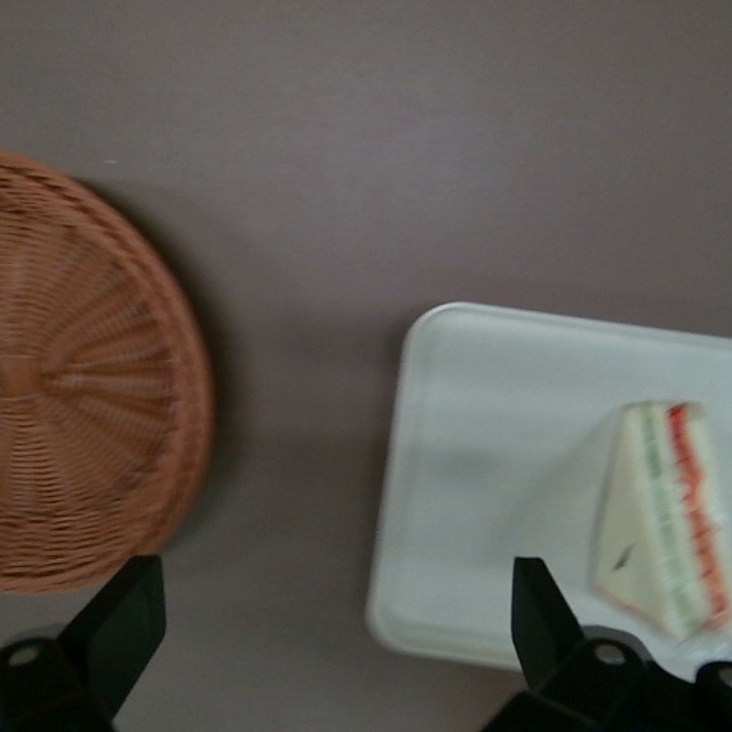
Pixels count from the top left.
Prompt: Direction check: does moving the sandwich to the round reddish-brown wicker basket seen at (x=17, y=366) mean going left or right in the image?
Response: left

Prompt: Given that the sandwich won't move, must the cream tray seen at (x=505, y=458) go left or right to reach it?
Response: right

